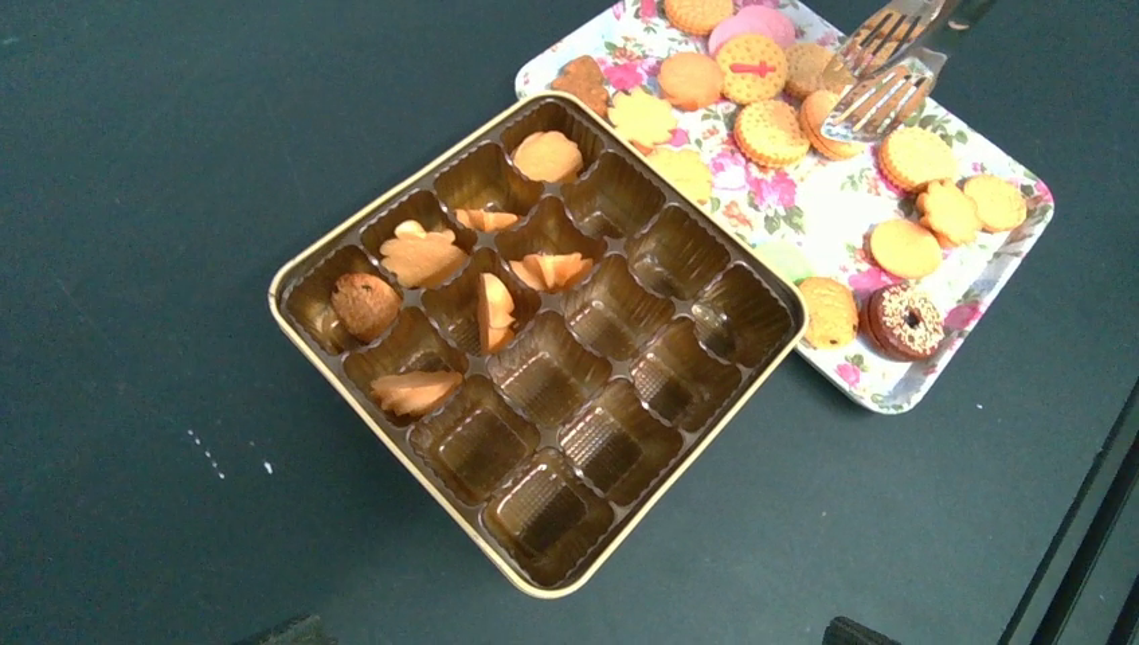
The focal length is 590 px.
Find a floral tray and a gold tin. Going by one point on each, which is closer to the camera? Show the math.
Floral tray: at (809, 207), depth ≈ 35.7 cm
Gold tin: at (579, 417), depth ≈ 28.6 cm
Depths: 28.6 < 35.7
Closer: gold tin
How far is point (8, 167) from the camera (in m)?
0.31
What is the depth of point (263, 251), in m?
0.31
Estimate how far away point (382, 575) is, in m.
0.26
